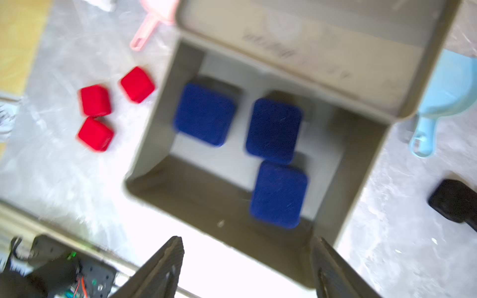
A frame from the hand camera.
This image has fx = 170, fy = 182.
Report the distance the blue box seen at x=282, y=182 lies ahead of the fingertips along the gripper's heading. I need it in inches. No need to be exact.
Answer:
3 inches
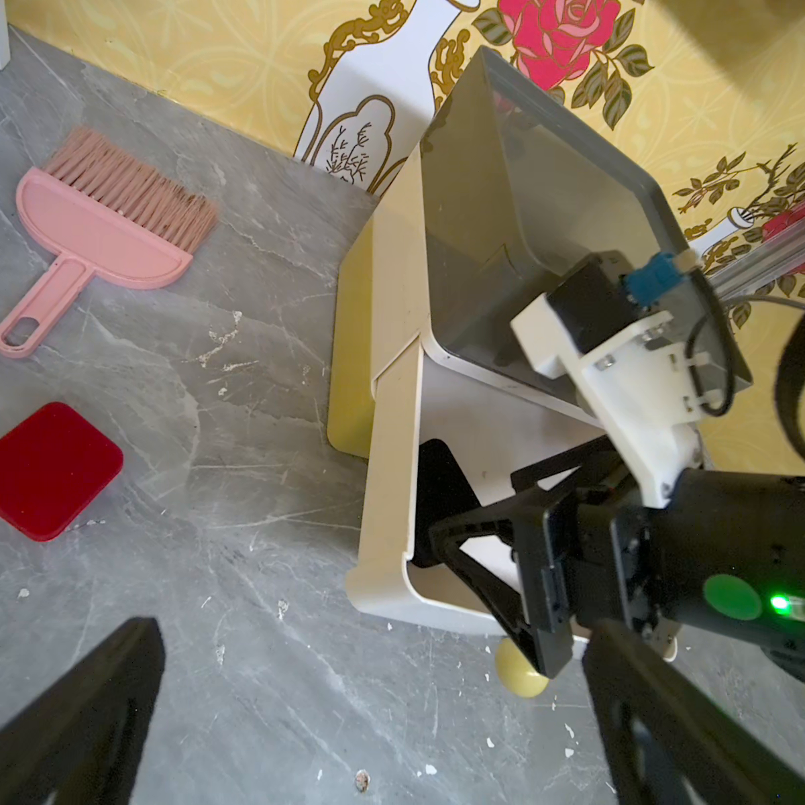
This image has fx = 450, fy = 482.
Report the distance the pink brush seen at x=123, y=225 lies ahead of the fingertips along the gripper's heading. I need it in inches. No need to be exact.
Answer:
12 inches
